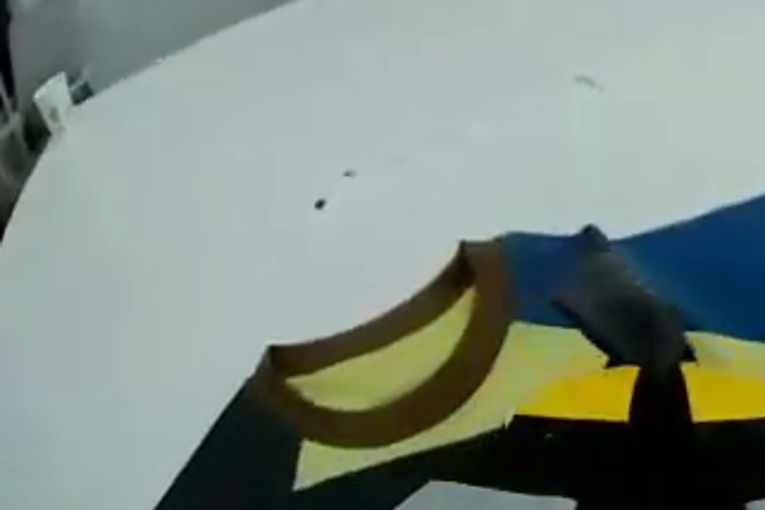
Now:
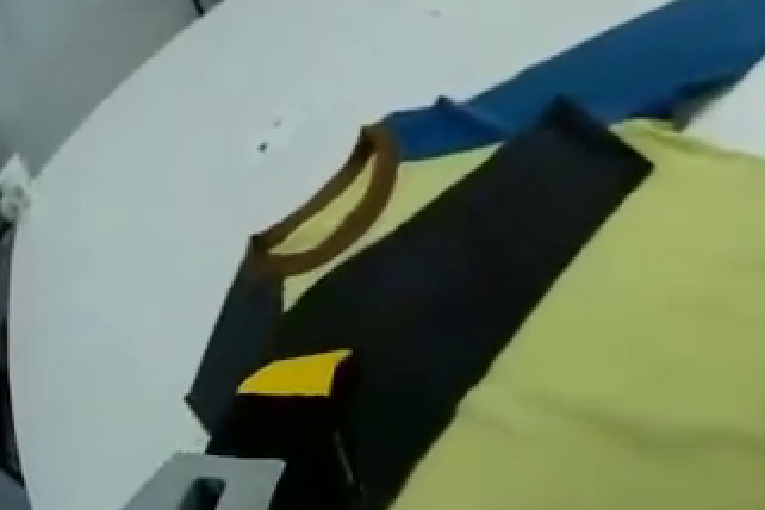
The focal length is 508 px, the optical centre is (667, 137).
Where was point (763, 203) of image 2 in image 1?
out of view
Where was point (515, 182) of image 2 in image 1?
hidden
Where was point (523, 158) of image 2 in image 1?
hidden
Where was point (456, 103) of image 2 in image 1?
[609, 242]
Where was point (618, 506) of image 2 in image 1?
out of view
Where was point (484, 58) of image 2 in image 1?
[653, 174]
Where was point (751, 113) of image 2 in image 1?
out of view
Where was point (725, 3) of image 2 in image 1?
out of view
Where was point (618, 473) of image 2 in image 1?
out of view
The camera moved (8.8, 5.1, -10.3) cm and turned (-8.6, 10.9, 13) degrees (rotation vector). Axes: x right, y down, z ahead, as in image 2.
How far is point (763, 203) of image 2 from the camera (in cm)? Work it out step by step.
Same point in image 1: out of view, so can't triangulate
Estimated depth: about 28.4 cm
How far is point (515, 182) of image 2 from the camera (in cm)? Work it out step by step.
Same point in image 1: hidden, so can't triangulate
Estimated depth: about 29.5 cm
